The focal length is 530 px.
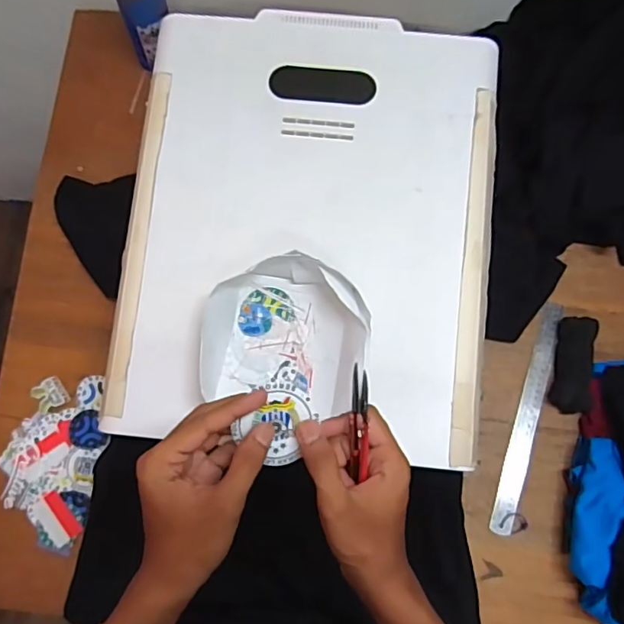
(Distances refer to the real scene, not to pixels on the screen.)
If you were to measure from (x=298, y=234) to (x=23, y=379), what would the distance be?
434 mm

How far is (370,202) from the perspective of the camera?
2.004 feet

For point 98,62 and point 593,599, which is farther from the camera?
point 98,62

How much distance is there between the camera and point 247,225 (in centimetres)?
61.0

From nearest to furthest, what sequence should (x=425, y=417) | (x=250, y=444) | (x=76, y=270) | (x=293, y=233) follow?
1. (x=250, y=444)
2. (x=425, y=417)
3. (x=293, y=233)
4. (x=76, y=270)

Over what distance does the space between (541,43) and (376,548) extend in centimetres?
76.6

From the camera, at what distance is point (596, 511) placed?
2.104 feet

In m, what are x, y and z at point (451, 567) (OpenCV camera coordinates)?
(0.172, 0.319, 0.631)

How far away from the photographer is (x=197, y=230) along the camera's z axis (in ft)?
1.973

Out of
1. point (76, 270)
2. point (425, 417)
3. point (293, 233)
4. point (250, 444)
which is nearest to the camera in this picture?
point (250, 444)

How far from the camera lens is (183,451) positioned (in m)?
0.342

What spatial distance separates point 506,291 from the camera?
0.755 meters

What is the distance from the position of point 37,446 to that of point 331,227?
1.560 feet

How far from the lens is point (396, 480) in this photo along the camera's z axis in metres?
0.365

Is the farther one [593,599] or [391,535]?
[593,599]

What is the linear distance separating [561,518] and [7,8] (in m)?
1.459

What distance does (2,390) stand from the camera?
2.269 feet

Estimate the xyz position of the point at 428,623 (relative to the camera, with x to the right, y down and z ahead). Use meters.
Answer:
(0.082, 0.220, 0.352)

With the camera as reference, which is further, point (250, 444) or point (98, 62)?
point (98, 62)

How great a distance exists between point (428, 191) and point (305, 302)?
186mm

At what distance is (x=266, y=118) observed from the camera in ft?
2.086

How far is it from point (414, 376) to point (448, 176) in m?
0.226

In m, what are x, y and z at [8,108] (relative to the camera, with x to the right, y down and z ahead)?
(-0.776, -0.511, 1.366)
